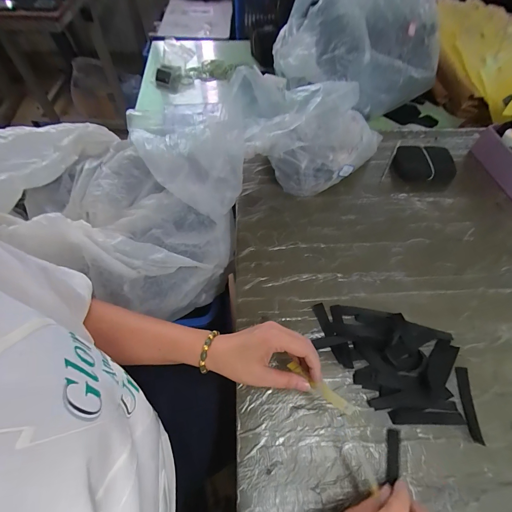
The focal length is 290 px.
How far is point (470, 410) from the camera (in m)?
0.384
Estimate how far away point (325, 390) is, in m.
0.328
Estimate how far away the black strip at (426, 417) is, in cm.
37.1
